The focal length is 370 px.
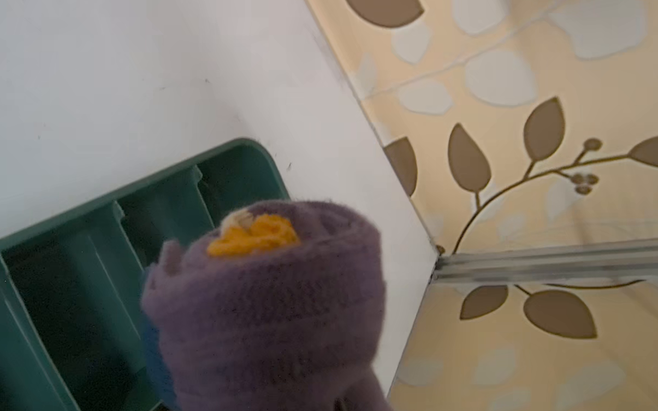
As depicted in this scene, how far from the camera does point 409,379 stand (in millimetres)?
534

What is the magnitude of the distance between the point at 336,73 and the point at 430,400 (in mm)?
426

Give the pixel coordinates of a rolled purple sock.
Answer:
(272, 320)

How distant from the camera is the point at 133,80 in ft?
0.977

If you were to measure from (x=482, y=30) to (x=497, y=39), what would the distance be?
1.9 centimetres

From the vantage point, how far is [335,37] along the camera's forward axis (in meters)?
0.543

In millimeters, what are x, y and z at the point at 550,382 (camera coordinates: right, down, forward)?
(251, 191, 471)

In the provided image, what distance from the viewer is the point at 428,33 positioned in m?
0.496

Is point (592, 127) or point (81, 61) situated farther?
point (592, 127)

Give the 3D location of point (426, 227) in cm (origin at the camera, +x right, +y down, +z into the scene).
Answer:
(16.3, 3.4, 66.6)

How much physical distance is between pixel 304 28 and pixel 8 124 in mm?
367

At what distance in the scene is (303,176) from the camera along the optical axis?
442mm

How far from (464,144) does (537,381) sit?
293 millimetres

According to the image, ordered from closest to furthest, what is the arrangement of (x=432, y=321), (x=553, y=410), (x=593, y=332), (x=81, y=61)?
1. (x=81, y=61)
2. (x=553, y=410)
3. (x=593, y=332)
4. (x=432, y=321)

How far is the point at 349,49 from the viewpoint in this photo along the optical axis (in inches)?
21.46

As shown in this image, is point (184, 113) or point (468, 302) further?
point (468, 302)

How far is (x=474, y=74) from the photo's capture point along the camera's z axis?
0.503m

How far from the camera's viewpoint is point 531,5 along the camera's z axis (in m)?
0.441
